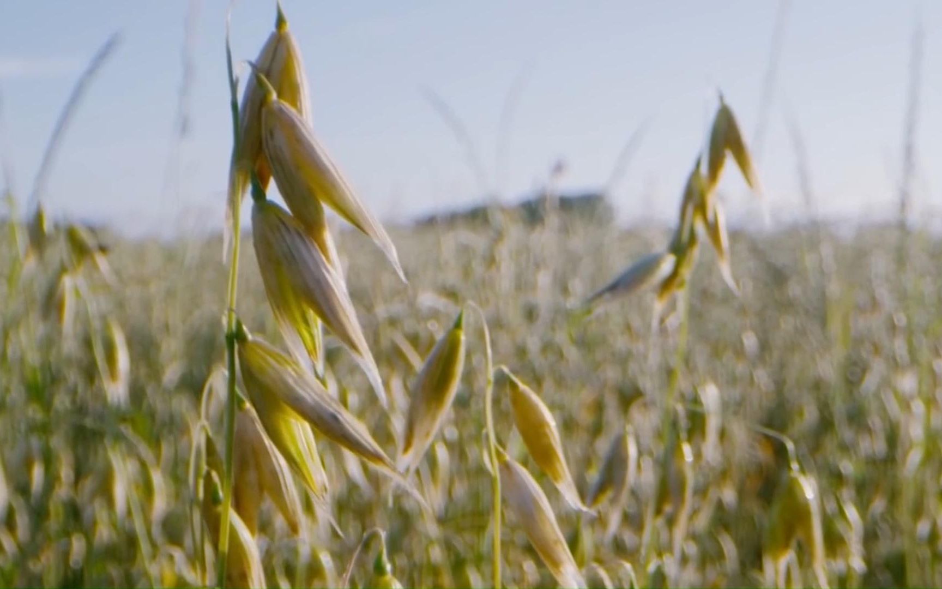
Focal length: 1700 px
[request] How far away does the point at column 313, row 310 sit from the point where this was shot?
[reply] Roughly 173 mm
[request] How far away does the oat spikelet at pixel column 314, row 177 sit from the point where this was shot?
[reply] Roughly 174 mm
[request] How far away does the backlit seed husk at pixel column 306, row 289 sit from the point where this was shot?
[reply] Roughly 173 mm
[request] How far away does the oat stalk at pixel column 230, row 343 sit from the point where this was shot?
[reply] Roughly 168 mm
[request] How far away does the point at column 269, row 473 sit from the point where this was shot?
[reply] Roughly 191 mm
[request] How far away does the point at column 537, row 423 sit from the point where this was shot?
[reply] Roughly 224 mm
